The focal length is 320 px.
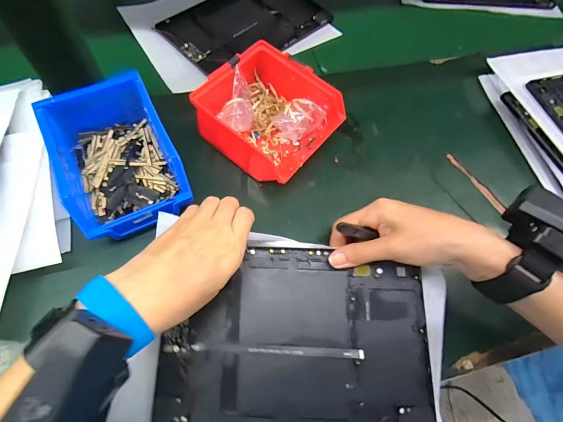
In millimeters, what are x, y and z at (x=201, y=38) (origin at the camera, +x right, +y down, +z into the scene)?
(-119, -254, 454)

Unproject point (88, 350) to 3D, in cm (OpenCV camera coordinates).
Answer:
(-8.8, 6.3, 13.5)

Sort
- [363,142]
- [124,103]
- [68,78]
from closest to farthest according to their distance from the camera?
[68,78]
[124,103]
[363,142]

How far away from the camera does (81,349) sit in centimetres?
13.3

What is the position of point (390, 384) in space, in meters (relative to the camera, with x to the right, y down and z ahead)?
(0.093, 0.149, 0.281)

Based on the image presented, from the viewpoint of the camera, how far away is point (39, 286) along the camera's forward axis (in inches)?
10.72

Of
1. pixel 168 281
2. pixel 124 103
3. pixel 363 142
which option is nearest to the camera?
pixel 168 281

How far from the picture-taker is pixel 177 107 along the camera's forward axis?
15.02 inches

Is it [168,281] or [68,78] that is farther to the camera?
[68,78]

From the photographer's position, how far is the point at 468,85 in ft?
1.60

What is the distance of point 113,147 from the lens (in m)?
0.33

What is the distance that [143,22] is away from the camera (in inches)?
17.50

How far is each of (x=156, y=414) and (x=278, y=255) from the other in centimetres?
17.0

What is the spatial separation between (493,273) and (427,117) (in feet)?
0.82

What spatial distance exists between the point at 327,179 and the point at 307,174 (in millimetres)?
25

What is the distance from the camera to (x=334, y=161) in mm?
392

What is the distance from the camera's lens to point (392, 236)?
0.28m

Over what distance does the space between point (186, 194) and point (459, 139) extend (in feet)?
1.19

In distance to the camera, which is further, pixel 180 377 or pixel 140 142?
pixel 140 142

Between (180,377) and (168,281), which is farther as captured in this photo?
(180,377)

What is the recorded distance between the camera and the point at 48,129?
276 millimetres

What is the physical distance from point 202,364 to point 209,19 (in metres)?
0.48

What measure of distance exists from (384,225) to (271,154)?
0.16 m
